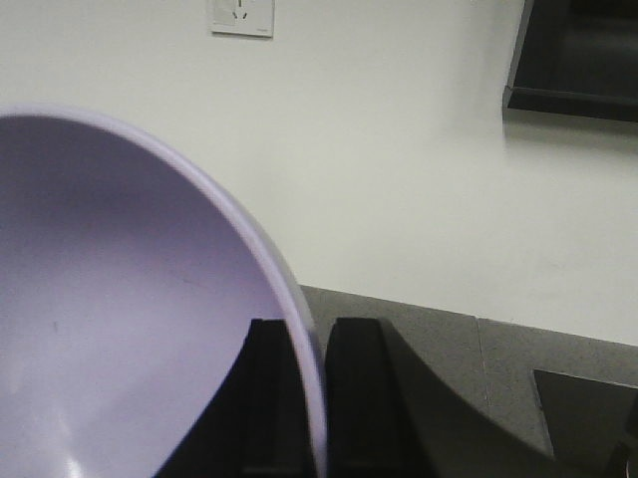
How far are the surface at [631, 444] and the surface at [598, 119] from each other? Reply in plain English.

0.361 meters

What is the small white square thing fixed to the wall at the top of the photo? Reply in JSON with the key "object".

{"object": "power outlet"}

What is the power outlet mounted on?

The power outlet is mounted on the white wall.

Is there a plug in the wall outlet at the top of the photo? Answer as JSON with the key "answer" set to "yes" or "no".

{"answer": "no"}

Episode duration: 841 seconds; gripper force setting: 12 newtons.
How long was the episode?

The episode lasted 841 seconds.

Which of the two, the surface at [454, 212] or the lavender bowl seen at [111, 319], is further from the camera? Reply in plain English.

The surface at [454, 212].

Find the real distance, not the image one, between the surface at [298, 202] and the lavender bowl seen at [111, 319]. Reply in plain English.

approx 0.553 meters

